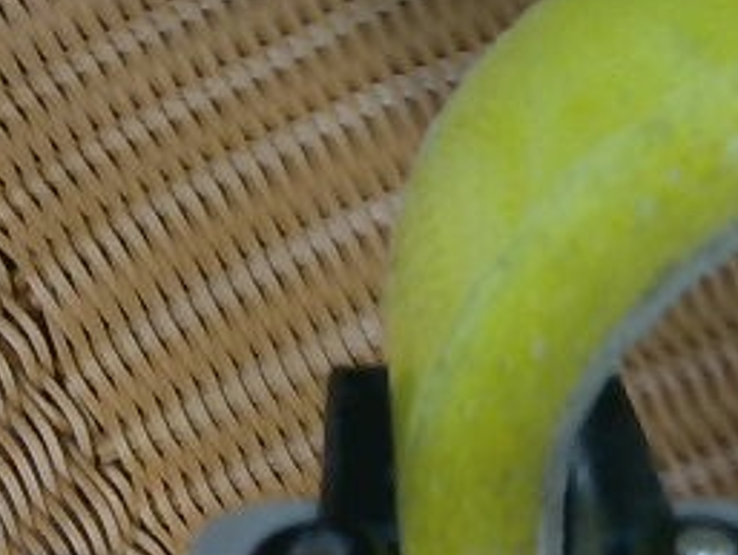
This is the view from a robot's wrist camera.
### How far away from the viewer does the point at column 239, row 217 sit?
31.8 centimetres

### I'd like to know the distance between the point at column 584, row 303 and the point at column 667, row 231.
1.0 centimetres

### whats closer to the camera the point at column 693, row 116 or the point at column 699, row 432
The point at column 693, row 116

